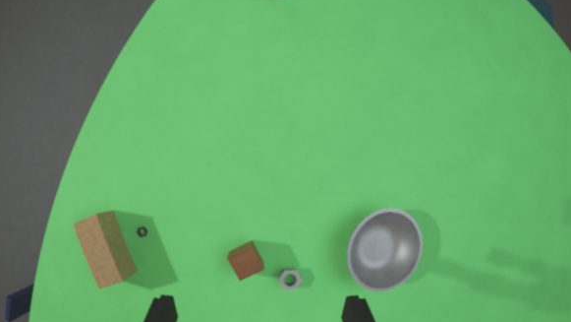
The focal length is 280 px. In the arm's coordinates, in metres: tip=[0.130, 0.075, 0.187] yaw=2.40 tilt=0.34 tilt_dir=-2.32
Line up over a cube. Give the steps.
Cube: pixel (246, 260)
Spot straight below the gripper: (259, 243)
Offset right in the image ≈ -0.012 m
Offset up in the image ≈ -0.009 m
Image right, in the arm's axes = (cos(yaw), sin(yaw)) = (cos(2.40), sin(2.40)) = (-0.737, 0.675)
Image up, in the arm's axes = (-sin(yaw), cos(yaw)) = (-0.675, -0.737)
Move = offset right × image right + offset up × image up = -0.012 × (-0.737, 0.675) + (-0.009) × (-0.675, -0.737) = (0.015, -0.001) m
New position = tip + move = (0.130, 0.075) + (0.015, -0.001) = (0.145, 0.074) m
Length of the move = √(0.015² + (-0.001)²) = 0.015 m
Lined up to begin with (within 0.02 m)? 0.015 < 0.02, so yes
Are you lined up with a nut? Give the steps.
Nut: pixel (289, 285)
Spot straight below the gripper: (259, 243)
Offset right in the image ≈ 0.029 m
Offset up in the image ≈ -0.040 m
Image right, in the arm's axes = (cos(yaw), sin(yaw)) = (cos(2.40), sin(2.40)) = (-0.737, 0.675)
Image up, in the arm's axes = (-sin(yaw), cos(yaw)) = (-0.675, -0.737)
Move = offset right × image right + offset up × image up = 0.029 × (-0.737, 0.675) + (-0.040) × (-0.675, -0.737) = (0.006, 0.049) m
New position = tip + move = (0.130, 0.075) + (0.006, 0.049) = (0.136, 0.124) m
Length of the move = √(0.006² + 0.049²) = 0.049 m
Lined up (within 0.02 m)? 0.049 ≥ 0.02, so no
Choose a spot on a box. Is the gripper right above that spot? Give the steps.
Box: pixel (105, 248)
Spot straight below the gripper: (259, 243)
Offset right in the image ≈ -0.141 m
Offset up in the image ≈ -0.003 m
Image right, in the arm's axes = (cos(yaw), sin(yaw)) = (cos(2.40), sin(2.40)) = (-0.737, 0.675)
Image up, in the arm's axes = (-sin(yaw), cos(yaw)) = (-0.675, -0.737)
Move = offset right × image right + offset up × image up = -0.141 × (-0.737, 0.675) + (-0.003) × (-0.675, -0.737) = (0.106, -0.093) m
New position = tip + move = (0.130, 0.075) + (0.106, -0.093) = (0.236, -0.018) m
Length of the move = √(0.106² + (-0.093)²) = 0.141 m
Lined up (within 0.02 m)? 0.141 ≥ 0.02, so no
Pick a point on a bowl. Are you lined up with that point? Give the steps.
Bowl: pixel (384, 249)
Spot straight below the gripper: (259, 243)
Offset right in the image ≈ 0.124 m
Offset up in the image ≈ -0.010 m
Image right, in the arm's axes = (cos(yaw), sin(yaw)) = (cos(2.40), sin(2.40)) = (-0.737, 0.675)
Image up, in the arm's axes = (-sin(yaw), cos(yaw)) = (-0.675, -0.737)
Move = offset right × image right + offset up × image up = 0.124 × (-0.737, 0.675) + (-0.010) × (-0.675, -0.737) = (-0.085, 0.091) m
New position = tip + move = (0.130, 0.075) + (-0.085, 0.091) = (0.045, 0.166) m
Length of the move = √((-0.085)² + 0.091²) = 0.125 m
Lined up (within 0.02 m)? 0.125 ≥ 0.02, so no
